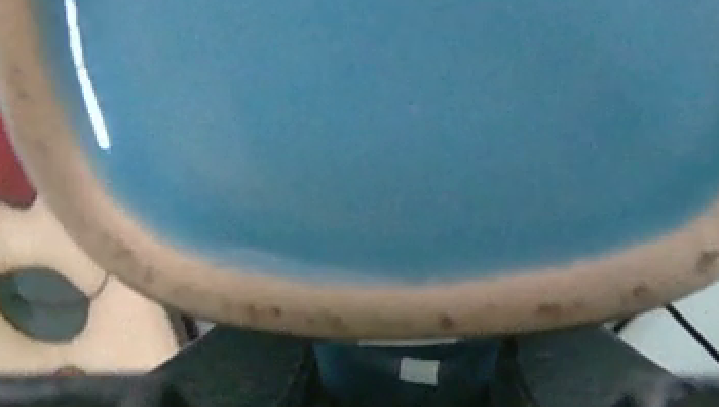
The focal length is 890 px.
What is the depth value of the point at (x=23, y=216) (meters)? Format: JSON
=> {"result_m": 0.243}
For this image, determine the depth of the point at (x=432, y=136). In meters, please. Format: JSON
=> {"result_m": 0.083}
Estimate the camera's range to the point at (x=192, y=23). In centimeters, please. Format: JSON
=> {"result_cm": 8.3}
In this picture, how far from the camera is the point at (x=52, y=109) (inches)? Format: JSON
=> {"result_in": 3.4}
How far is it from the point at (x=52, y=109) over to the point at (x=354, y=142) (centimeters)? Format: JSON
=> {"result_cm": 2.9}
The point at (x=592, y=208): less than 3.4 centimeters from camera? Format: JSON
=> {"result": false}
